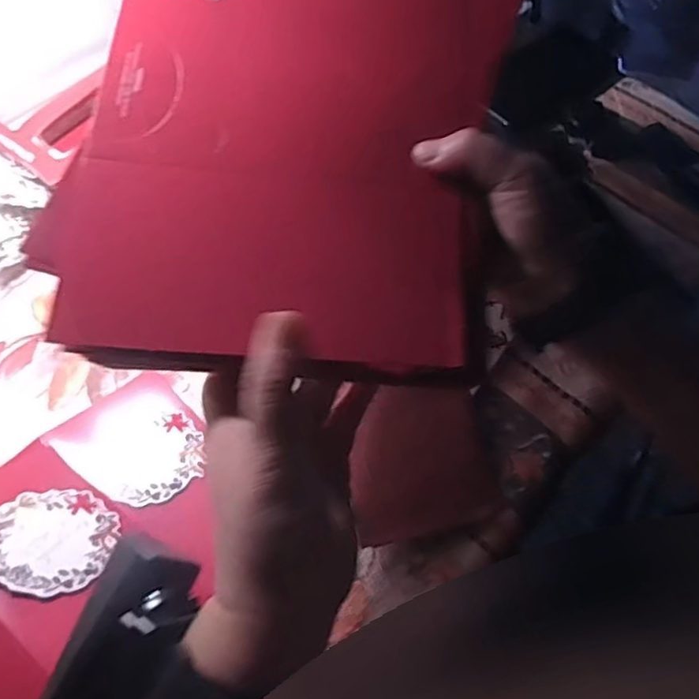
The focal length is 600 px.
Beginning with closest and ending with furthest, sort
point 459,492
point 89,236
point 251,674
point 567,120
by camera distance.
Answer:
point 251,674 < point 89,236 < point 459,492 < point 567,120

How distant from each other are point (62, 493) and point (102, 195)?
0.690 ft

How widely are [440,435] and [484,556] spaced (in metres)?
0.082

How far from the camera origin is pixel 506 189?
0.270 meters

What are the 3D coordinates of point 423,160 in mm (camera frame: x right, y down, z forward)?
(35, -90, 279)

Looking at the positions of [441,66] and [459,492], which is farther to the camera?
[459,492]

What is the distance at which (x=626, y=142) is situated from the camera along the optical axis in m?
0.548

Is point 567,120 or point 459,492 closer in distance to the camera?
point 459,492

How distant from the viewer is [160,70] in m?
0.292

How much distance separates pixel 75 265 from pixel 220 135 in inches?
3.47

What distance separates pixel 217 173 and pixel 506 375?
266 mm

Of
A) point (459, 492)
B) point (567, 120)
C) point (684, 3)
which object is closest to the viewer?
point (459, 492)

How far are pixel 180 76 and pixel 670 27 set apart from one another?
155.5 cm

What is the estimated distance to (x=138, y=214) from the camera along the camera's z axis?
276mm

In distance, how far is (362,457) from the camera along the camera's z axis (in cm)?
42.0

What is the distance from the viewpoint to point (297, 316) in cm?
23.0

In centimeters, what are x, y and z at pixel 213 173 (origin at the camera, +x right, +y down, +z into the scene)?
(-6.3, -8.2, 28.2)

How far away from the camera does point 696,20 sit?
1.364 m

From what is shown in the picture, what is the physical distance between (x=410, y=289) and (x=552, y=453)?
213 mm

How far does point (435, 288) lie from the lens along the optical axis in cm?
26.7

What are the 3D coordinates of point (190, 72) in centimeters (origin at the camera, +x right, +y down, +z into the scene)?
(-7.7, -13.5, 29.2)

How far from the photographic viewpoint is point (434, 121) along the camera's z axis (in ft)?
0.927

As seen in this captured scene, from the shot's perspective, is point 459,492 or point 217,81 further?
point 459,492
